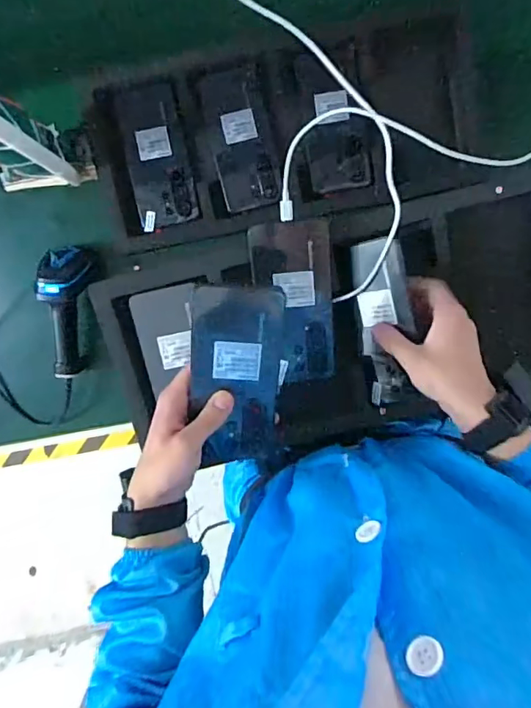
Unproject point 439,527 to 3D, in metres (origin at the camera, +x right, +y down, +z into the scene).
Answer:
(0.124, 0.124, 0.369)

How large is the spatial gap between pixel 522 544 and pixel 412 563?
0.078 meters

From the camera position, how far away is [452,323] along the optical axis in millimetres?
483

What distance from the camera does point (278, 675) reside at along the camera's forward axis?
28.2cm

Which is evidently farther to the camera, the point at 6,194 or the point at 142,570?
the point at 6,194

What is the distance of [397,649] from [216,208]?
555 millimetres

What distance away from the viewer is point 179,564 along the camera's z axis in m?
0.448

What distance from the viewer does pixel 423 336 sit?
1.612ft

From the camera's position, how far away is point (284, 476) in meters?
0.506

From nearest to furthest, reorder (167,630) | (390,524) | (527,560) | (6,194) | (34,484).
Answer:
(527,560)
(390,524)
(167,630)
(6,194)
(34,484)

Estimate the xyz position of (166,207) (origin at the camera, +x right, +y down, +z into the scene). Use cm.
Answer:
(-13.0, -19.5, 68.5)

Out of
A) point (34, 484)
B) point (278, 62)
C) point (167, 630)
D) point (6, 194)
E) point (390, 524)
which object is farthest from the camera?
point (34, 484)

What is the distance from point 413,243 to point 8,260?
0.554 metres

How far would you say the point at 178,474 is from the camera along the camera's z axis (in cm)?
45.1

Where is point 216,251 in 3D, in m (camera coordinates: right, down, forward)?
(-0.056, -0.118, 0.593)

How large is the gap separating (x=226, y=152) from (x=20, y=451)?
1.245 meters

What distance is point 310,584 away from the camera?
340mm

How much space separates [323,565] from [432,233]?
1.138ft

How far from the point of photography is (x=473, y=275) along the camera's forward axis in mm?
535

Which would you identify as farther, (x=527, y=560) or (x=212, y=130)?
(x=212, y=130)

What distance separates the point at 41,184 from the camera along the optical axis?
69.8 centimetres

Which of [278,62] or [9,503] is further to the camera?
[9,503]

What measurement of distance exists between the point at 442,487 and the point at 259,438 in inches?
6.60
